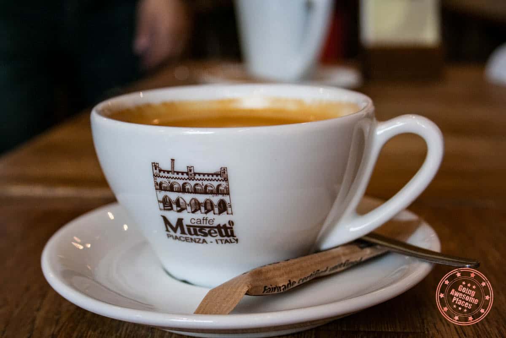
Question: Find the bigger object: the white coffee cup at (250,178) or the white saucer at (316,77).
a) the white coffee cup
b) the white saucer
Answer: b)

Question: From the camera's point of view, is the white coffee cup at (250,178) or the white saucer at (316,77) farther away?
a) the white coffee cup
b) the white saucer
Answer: b)

